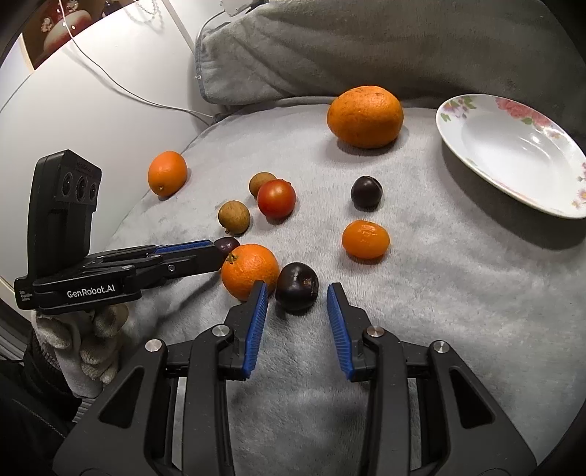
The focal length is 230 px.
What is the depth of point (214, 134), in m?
0.393
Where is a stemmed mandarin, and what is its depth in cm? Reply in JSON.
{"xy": [250, 271], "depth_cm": 12.7}
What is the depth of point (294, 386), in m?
0.099
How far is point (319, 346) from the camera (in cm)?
10.9
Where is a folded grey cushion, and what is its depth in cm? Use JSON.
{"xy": [366, 48], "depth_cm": 19.2}
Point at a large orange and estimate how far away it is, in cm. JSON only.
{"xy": [365, 116], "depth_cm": 16.7}
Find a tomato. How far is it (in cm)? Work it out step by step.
Location: (277, 197)
Endpoints: (260, 210), (293, 187)
Apparent size = √((293 - 260)² + (210 - 187)²) = 40 px
Physical size ≈ 3.1 cm
Distance from the camera = focal length × physical size / apparent size = 230 × 3.1 / 40 = 17.8 cm
